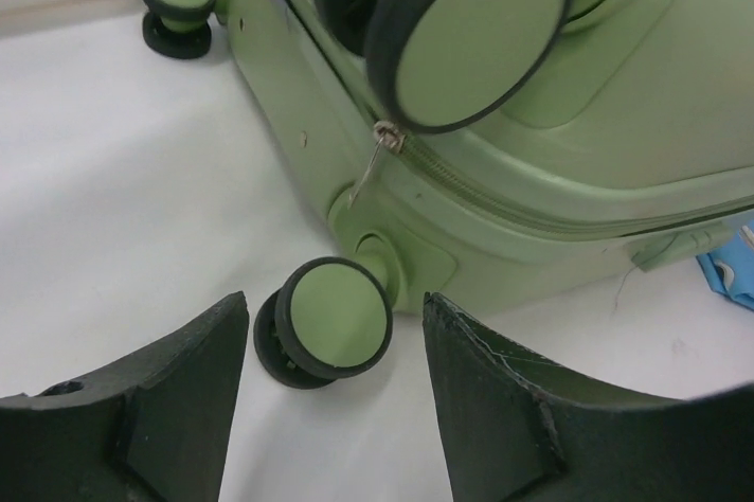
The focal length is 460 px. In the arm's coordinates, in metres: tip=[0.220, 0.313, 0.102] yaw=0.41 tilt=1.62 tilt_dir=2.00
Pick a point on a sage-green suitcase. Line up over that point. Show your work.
Sage-green suitcase: pixel (533, 137)
Going straight down, the gripper lands at: (271, 413)
Gap right in the image ≈ 0.054 m
Gap up in the image ≈ 0.045 m
Image right, in the arm's axes = (cos(yaw), sin(yaw)) = (cos(0.41), sin(0.41)) = (0.917, 0.399)
Image up, in the arm's axes = (-sin(yaw), cos(yaw)) = (-0.399, 0.917)
Move = gap right · image right + gap up · image up = 0.054 · (0.917, 0.399) + 0.045 · (-0.399, 0.917) = (0.032, 0.063) m
Goal = tip + move = (0.220, 0.313) + (0.032, 0.063) = (0.252, 0.376) m
Length of the move = √(0.032² + 0.063²) = 0.071 m
Already lined up (within 0.02 m)? 0.071 ≥ 0.02, so no
